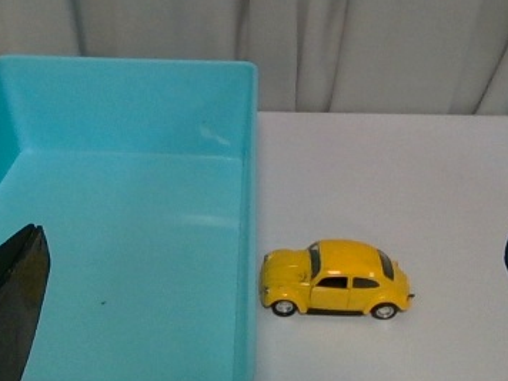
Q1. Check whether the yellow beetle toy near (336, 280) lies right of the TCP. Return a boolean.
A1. true

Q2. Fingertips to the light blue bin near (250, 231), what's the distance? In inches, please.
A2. 9.2 inches

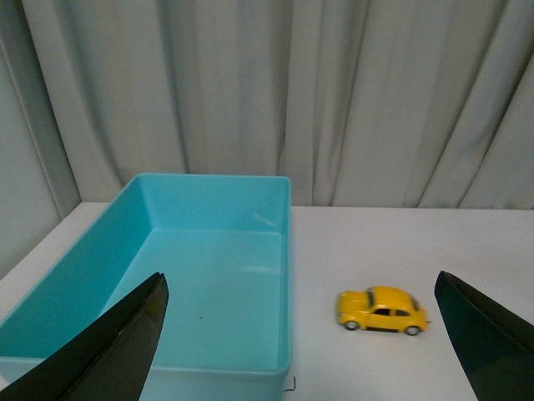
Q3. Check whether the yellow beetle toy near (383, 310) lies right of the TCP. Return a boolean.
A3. true

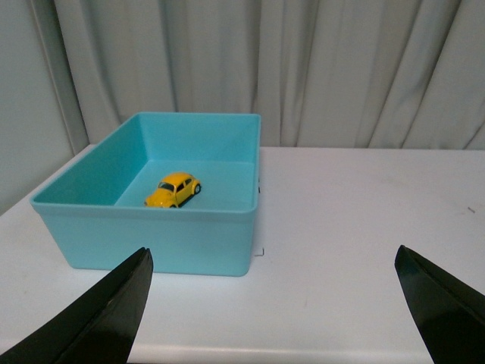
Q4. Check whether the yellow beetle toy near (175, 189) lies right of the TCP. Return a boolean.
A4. false

